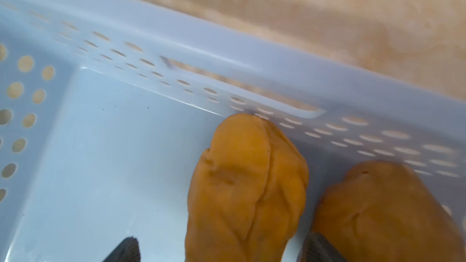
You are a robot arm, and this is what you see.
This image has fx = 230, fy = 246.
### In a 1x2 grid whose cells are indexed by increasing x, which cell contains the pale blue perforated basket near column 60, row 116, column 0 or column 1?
column 0

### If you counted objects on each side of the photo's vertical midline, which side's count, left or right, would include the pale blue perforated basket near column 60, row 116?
left

